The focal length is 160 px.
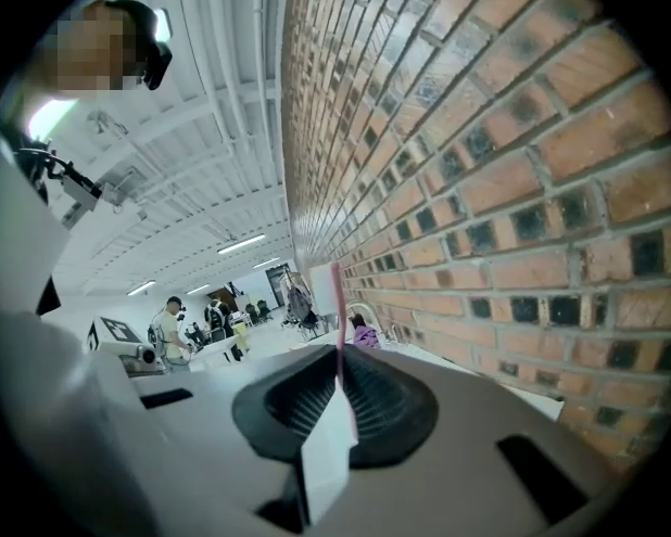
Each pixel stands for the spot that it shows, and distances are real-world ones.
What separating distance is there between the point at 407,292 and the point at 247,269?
17.025ft

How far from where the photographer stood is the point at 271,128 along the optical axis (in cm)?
112.4

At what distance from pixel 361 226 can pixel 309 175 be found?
56.3 centimetres

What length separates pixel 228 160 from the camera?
64.87 inches

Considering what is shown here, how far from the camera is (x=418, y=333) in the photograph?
44.3 centimetres

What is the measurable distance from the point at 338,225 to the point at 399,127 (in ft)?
1.732

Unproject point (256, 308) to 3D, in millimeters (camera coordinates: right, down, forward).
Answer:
(-2535, 1291, 4910)

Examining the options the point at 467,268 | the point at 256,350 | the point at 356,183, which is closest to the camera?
the point at 467,268

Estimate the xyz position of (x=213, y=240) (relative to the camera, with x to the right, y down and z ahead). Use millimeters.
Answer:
(-3074, -712, 3557)

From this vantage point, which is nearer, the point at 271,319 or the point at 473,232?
the point at 473,232

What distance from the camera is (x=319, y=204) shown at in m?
0.902

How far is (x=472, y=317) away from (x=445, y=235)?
0.165 m

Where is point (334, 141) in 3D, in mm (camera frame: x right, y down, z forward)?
(-3, -435, 479)

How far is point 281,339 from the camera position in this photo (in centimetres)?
364.7

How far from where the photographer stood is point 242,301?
4817 mm

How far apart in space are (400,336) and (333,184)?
653mm

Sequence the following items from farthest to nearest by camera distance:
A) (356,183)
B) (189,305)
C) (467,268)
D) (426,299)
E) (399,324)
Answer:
(189,305), (399,324), (356,183), (426,299), (467,268)

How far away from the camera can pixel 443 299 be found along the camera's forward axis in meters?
0.314

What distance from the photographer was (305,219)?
4.927 ft

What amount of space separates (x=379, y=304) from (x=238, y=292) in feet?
17.419

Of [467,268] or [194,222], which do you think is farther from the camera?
[194,222]

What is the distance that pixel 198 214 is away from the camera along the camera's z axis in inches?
92.12

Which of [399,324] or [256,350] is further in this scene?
[256,350]
